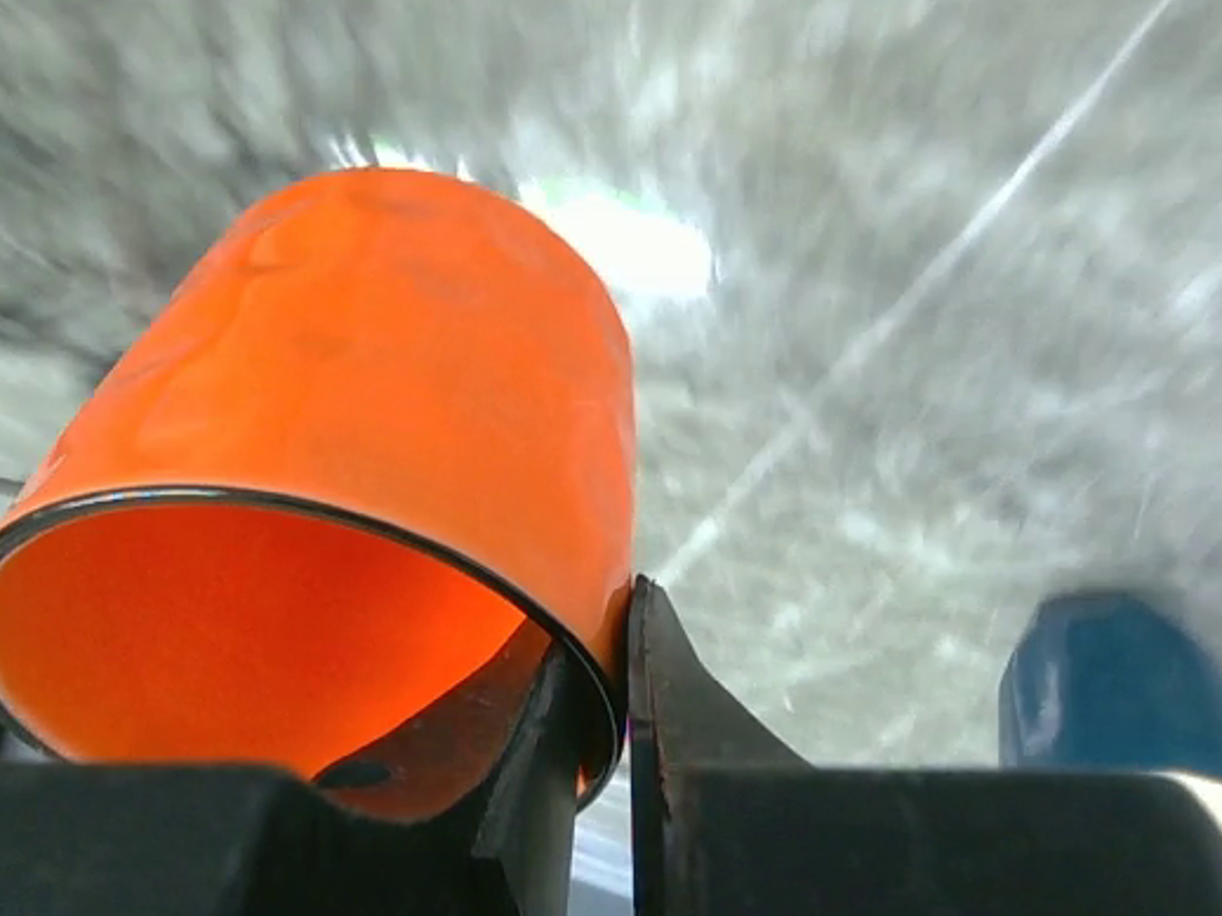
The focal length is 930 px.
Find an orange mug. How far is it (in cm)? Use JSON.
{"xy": [352, 462], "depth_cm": 10.8}
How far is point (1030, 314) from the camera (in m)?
0.316
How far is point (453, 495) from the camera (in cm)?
11.3
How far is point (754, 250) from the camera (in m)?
0.330
